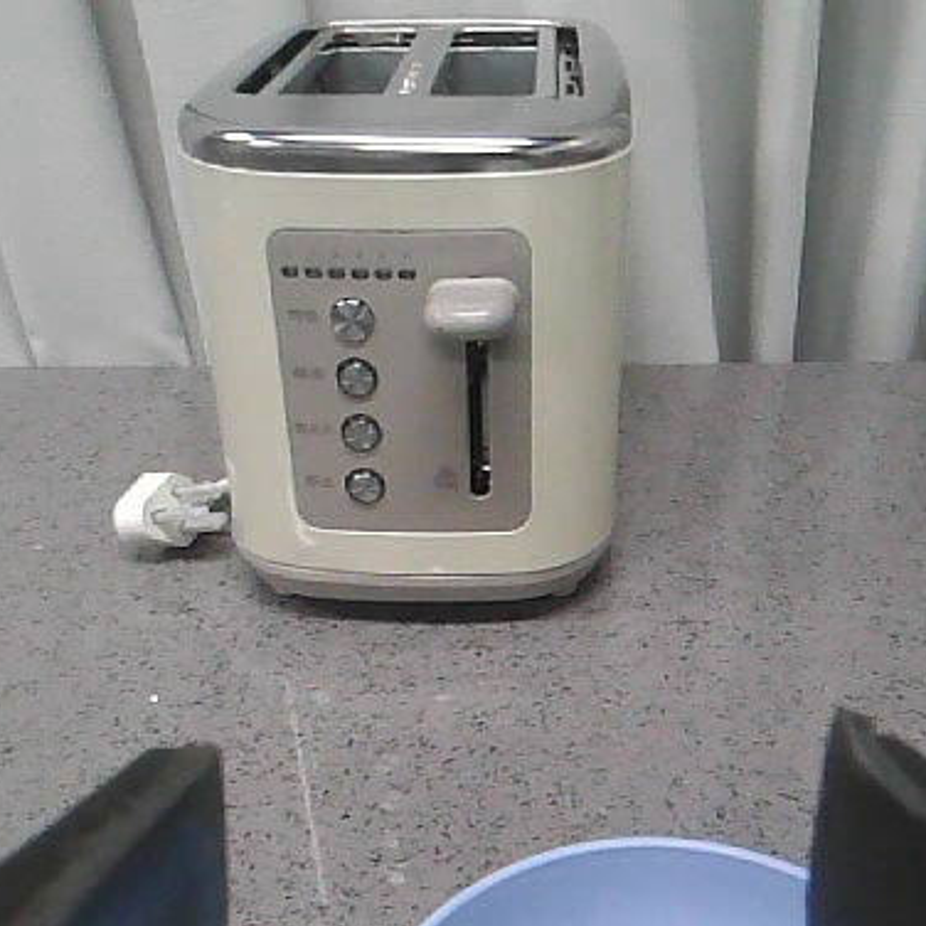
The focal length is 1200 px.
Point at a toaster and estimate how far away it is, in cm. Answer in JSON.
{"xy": [405, 183], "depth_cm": 36.7}
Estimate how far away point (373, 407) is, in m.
0.41
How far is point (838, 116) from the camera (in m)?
0.64
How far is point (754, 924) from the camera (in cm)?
28.5
